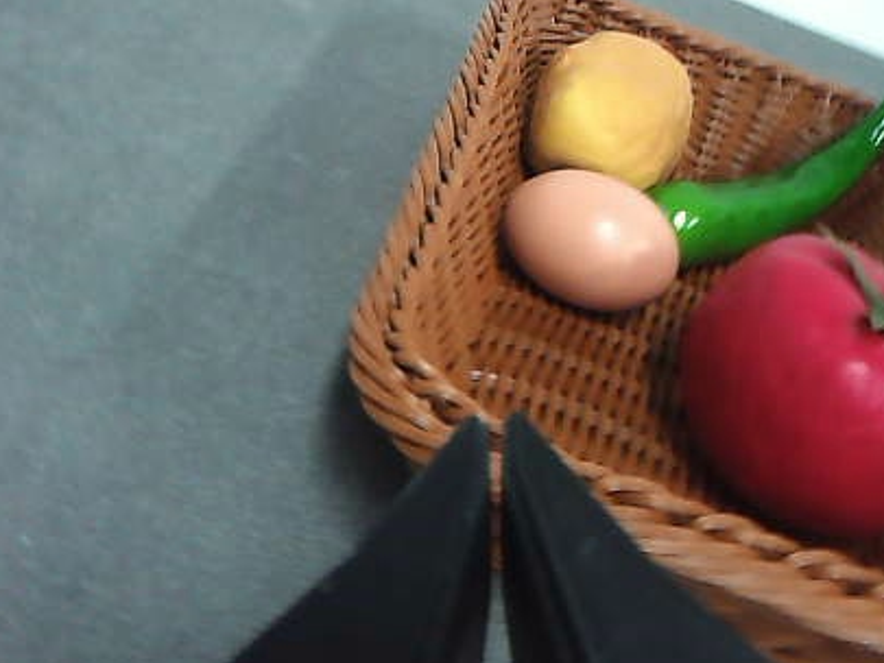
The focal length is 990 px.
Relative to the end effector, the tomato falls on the right.
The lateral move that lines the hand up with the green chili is 11.4 centimetres right.
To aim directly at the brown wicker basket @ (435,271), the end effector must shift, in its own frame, down.
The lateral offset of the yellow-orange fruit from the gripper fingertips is 4.0 centimetres right.
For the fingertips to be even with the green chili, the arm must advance 26.5 centimetres.
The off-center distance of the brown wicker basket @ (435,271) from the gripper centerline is 1.7 centimetres left.
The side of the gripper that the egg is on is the right.
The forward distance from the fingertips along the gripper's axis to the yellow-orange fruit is 23.7 centimetres.
